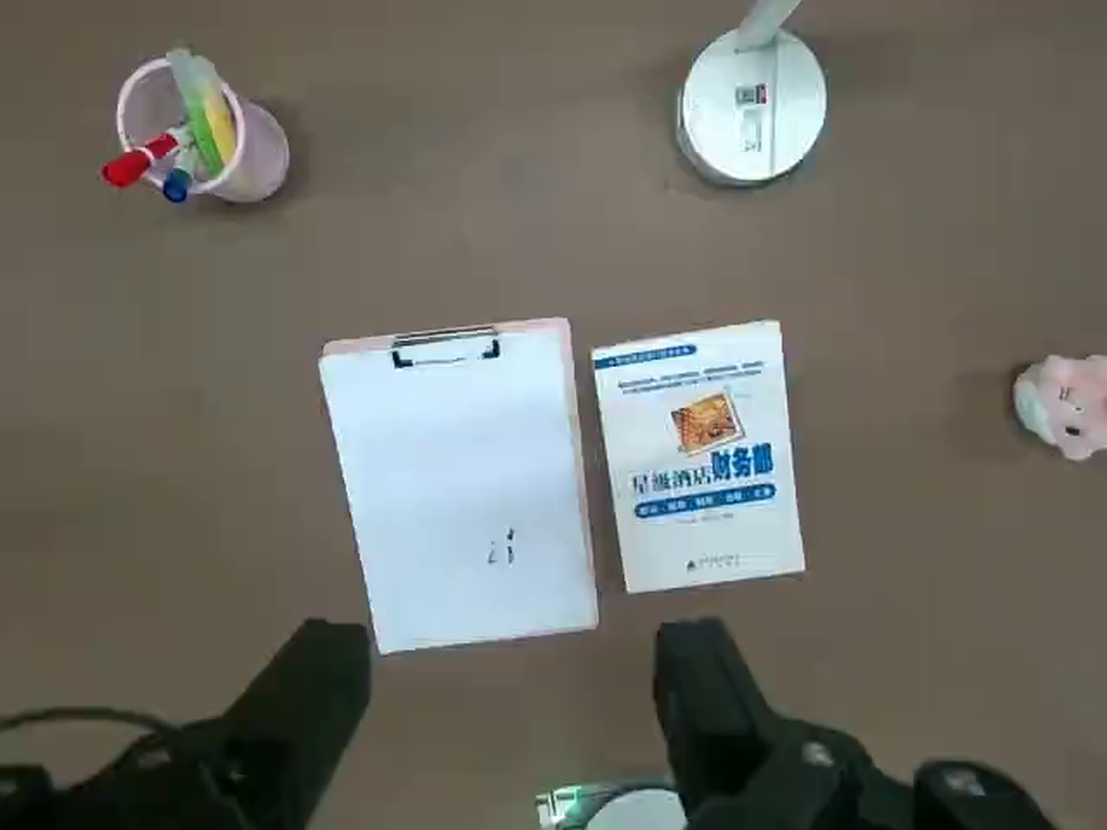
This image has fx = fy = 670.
Q: In this image, is the blue-and-white book seen at (701, 453) narrower than 20 centimetres? Reply YES or NO.
A: YES
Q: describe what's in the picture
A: A brown surface seen from above with a clipboard holding white paper, a white book with Chinese text, a cup of markers, a round white base, and a pink toy at the right edge, with black gripper jaws at the bottom.
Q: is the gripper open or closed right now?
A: The gripper is open.
